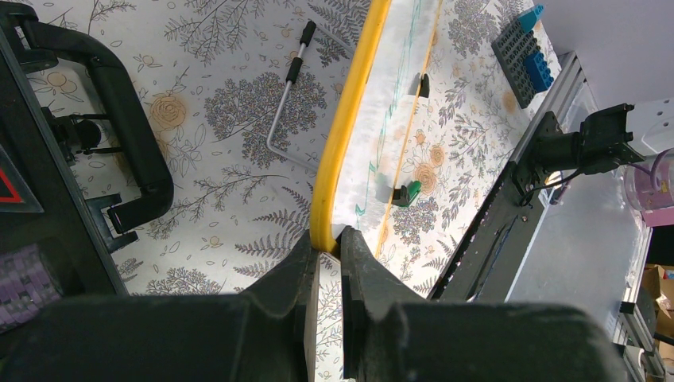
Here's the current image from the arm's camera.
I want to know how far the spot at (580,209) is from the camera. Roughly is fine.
70 cm
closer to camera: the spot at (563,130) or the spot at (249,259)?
the spot at (249,259)
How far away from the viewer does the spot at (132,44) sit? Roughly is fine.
27 cm
